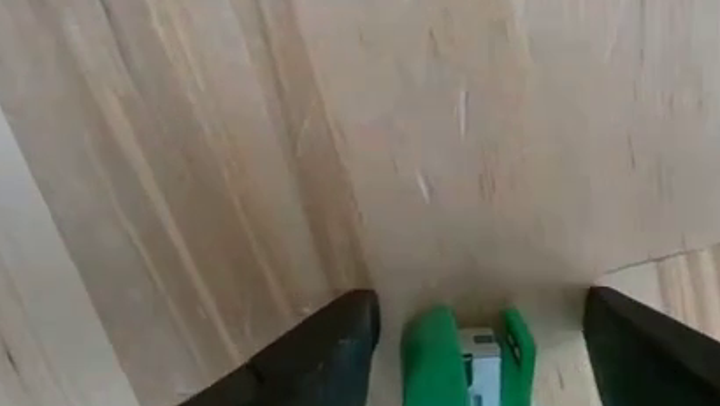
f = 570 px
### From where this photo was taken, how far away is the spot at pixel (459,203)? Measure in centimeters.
9.5

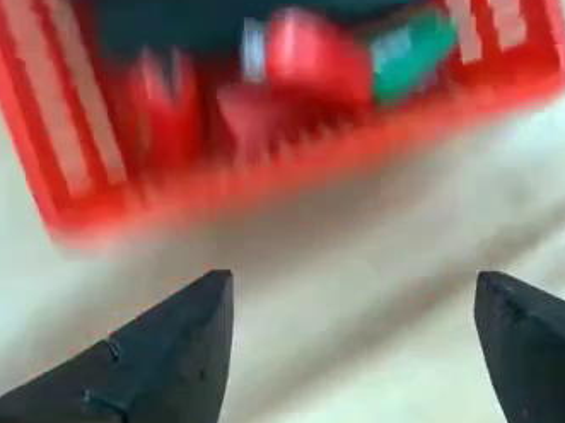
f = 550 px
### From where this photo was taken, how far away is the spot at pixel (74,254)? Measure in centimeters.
21.9

